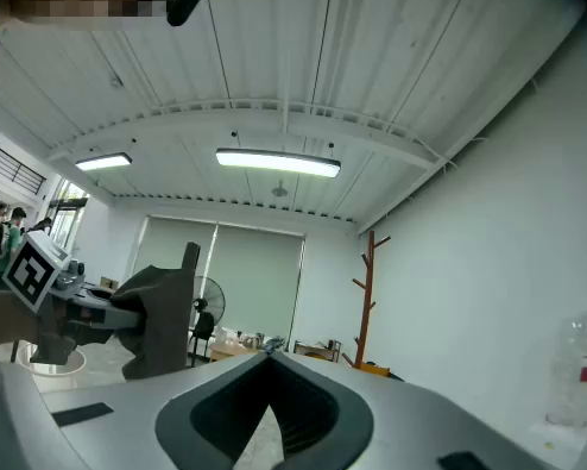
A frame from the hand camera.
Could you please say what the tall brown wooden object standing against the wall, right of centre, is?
A coat rack
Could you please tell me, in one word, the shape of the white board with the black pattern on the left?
Square
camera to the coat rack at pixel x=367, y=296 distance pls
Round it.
0.8 metres
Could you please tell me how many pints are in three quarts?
Six pints
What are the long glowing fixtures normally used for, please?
Lighting the room
